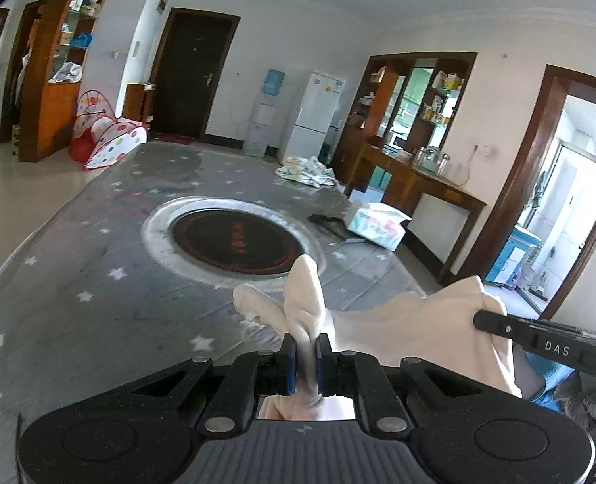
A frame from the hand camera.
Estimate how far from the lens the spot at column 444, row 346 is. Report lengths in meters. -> 0.200 m
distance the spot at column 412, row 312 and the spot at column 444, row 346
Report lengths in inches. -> 1.5 in
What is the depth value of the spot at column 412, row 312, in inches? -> 8.7 in
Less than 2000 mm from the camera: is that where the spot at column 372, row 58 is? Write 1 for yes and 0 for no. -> 0
